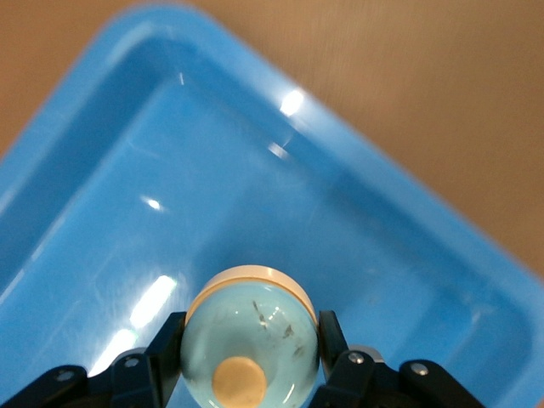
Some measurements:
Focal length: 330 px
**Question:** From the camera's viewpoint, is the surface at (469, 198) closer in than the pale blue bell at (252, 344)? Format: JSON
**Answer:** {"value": false}

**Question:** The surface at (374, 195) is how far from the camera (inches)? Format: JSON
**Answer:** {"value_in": 6.2}

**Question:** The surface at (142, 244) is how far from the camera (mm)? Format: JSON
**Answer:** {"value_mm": 182}

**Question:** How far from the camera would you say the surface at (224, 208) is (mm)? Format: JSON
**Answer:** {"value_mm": 181}

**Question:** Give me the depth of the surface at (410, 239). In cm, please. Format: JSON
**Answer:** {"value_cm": 17.0}

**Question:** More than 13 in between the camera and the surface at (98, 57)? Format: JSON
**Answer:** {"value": false}

